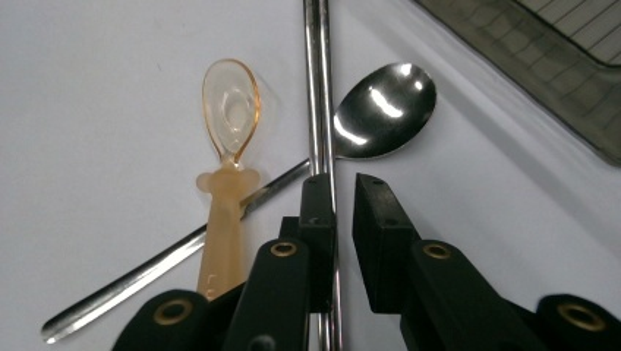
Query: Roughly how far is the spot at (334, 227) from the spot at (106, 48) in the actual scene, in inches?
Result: 7 inches
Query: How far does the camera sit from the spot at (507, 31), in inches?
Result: 5 inches
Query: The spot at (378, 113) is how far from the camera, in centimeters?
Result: 14 centimeters
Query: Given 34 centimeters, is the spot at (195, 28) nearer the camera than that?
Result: yep
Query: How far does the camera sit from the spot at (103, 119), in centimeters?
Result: 16 centimeters
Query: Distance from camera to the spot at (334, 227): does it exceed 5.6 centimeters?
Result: yep
